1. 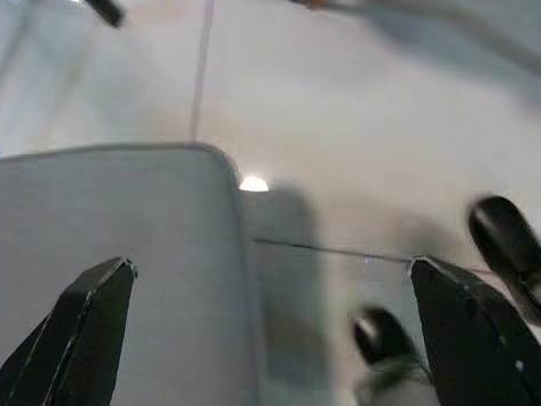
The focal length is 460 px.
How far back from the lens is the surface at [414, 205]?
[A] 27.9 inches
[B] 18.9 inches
A
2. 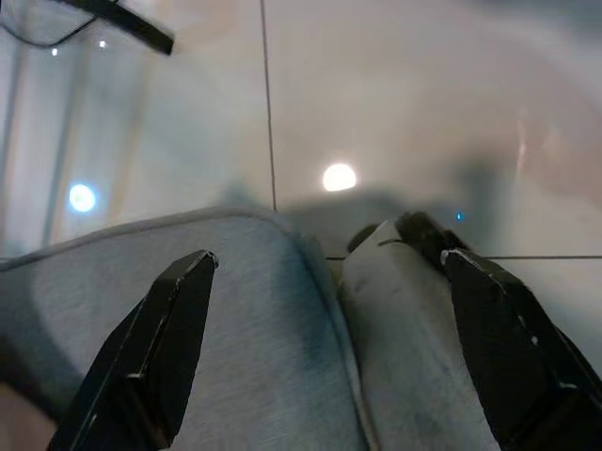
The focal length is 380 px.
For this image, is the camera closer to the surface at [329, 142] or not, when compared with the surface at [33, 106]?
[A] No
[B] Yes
B
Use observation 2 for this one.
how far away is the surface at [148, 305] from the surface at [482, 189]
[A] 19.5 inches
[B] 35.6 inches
A
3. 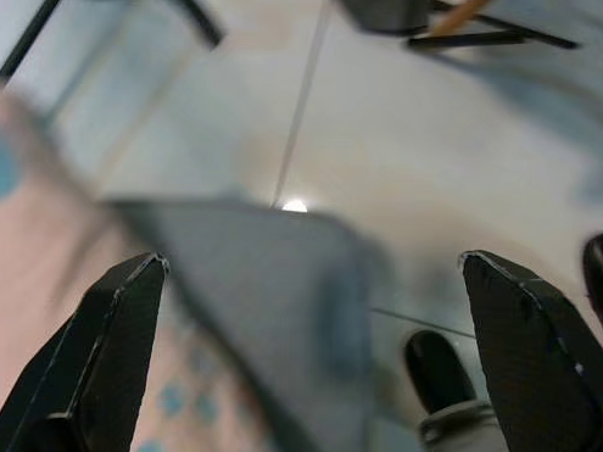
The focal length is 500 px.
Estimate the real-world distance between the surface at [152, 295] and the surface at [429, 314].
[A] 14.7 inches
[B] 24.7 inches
B
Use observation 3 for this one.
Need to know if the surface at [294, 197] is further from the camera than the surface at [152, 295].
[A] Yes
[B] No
A
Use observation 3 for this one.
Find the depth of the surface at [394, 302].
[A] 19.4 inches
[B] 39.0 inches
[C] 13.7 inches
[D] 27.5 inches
D
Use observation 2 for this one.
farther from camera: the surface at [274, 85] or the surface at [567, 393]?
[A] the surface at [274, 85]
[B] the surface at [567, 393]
A
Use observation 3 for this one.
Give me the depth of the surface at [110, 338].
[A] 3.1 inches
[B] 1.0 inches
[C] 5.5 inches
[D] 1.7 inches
A
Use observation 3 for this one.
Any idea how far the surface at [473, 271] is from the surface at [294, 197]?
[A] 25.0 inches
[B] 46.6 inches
A
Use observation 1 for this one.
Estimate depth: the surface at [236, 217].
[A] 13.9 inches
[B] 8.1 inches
A
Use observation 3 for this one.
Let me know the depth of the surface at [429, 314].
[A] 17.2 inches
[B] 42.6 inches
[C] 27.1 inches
C
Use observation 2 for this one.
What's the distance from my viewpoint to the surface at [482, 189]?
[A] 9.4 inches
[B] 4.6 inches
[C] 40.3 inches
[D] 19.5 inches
D
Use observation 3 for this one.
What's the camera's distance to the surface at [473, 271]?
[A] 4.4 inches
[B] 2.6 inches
A
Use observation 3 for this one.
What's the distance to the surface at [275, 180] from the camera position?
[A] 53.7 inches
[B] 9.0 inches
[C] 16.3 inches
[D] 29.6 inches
D
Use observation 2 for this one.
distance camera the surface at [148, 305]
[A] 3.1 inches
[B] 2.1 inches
A
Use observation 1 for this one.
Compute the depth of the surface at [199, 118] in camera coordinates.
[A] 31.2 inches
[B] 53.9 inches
A
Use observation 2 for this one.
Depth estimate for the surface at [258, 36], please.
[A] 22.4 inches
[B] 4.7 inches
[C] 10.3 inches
A
